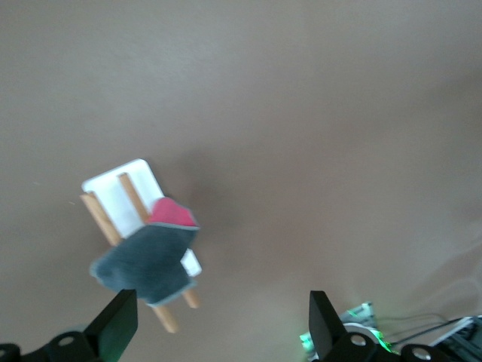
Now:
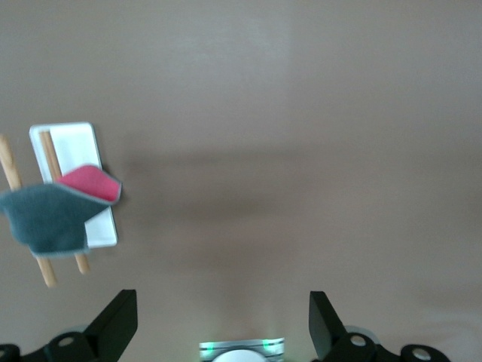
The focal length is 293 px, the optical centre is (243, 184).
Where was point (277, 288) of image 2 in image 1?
[352, 254]
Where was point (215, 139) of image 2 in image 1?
[264, 133]
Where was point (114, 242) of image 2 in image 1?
[200, 268]
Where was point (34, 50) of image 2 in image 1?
[65, 101]
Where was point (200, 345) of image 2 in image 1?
[300, 337]
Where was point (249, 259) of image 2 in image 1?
[322, 236]
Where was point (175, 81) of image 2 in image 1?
[213, 89]
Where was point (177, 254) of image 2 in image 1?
[258, 258]
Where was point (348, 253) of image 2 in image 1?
[401, 198]
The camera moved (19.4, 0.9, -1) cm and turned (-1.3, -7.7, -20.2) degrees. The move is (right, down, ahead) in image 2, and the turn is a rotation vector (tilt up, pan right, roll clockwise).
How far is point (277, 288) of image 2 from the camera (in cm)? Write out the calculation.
Same point in image 1: (352, 254)
Lens distortion: small
With the camera's turn undone = (352, 254) rotated by (1.3, 7.7, 20.2) degrees = (366, 293)
Disparity in x = 366 - 277 = 89 px
Pixels from centre = 366 - 243 = 123 px
Depth = (focal length × move right - pixels from centre × move ahead) / disparity = (293 × 19.4 - 123 × (-1)) / 89 = (5684.2 - (-123)) / 89 = 5807.2 / 89 = 65.2 cm
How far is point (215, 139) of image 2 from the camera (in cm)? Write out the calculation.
Same point in image 1: (264, 133)
Lens distortion: small
With the camera's turn undone = (264, 133) rotated by (1.3, 7.7, 20.2) degrees = (322, 143)
Disparity in x = 322 - 215 = 107 px
Pixels from centre = 322 - 243 = 79 px
Depth = (focal length × move right - pixels from centre × move ahead) / disparity = (293 × 19.4 - 79 × (-1)) / 107 = (5684.2 - (-79)) / 107 = 5763.2 / 107 = 53.9 cm
